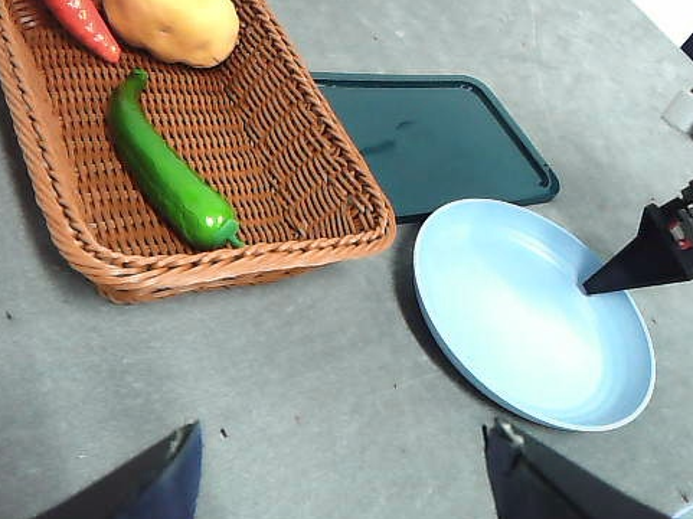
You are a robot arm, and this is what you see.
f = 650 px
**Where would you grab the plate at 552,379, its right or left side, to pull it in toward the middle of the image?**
left

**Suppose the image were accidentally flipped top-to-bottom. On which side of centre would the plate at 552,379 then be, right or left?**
right

